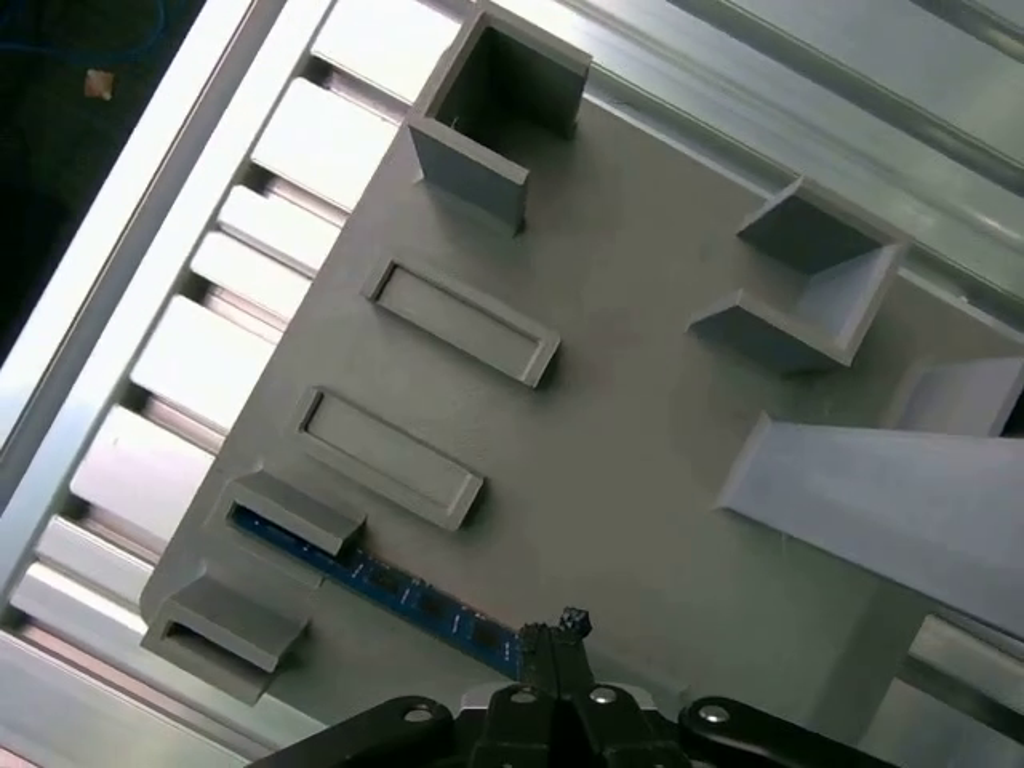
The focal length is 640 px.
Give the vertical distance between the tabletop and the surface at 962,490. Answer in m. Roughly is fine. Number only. 0.10
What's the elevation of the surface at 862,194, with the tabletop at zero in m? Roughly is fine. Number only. 0.00
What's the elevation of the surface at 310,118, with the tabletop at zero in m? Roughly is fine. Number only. 0.00
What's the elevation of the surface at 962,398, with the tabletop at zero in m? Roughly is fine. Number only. 0.03
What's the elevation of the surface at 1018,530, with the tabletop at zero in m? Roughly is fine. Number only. 0.11
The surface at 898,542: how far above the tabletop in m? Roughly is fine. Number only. 0.09
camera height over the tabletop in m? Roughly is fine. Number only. 0.20
